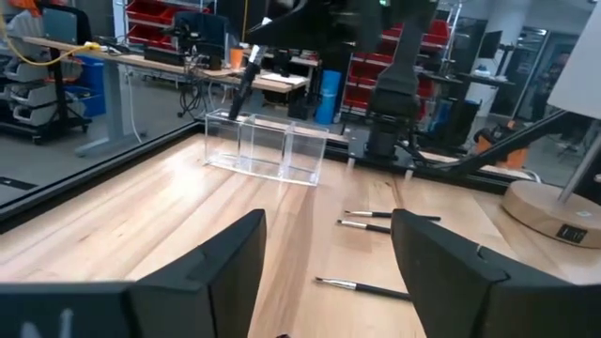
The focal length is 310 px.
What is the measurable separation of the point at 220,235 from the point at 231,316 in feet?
0.07

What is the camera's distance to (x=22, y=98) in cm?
218.3

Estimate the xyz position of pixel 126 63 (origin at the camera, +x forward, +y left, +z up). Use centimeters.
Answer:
(183.6, 107.7, 66.0)

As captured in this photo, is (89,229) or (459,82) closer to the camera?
(89,229)

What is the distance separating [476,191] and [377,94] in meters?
0.25

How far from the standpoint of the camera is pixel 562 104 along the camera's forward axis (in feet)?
1.34

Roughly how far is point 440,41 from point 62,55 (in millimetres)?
3659

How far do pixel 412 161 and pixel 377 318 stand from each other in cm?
37.4

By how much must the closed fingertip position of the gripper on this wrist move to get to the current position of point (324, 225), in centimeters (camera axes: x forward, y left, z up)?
(25.9, -1.6, -4.6)

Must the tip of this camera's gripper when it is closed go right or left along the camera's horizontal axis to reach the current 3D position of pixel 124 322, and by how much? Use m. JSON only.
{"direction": "left", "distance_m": 0.031}

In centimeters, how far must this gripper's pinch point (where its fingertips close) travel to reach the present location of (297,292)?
17.8

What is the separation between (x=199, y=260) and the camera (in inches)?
2.71

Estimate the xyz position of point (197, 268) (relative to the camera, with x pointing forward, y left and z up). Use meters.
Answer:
(0.065, 0.023, -0.021)

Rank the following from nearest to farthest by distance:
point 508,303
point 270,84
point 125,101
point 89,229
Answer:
point 508,303 → point 89,229 → point 270,84 → point 125,101

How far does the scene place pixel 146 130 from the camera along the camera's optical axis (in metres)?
2.73

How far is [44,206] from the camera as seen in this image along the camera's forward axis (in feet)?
1.03

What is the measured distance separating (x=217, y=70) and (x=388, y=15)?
1.75m

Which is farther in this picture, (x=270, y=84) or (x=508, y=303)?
(x=270, y=84)

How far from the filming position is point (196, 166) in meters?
0.47

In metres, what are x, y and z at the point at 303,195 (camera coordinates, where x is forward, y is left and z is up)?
(0.433, -0.001, -0.034)

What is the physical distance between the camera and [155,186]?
0.39 meters

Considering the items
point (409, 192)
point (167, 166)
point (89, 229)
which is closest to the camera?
point (89, 229)

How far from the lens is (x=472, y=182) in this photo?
0.55m

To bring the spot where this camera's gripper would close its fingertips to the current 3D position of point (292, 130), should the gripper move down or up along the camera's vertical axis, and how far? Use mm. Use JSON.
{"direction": "up", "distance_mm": 81}

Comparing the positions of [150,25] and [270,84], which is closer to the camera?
[270,84]

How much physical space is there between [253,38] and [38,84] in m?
2.79

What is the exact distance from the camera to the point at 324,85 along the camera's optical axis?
354.0 cm
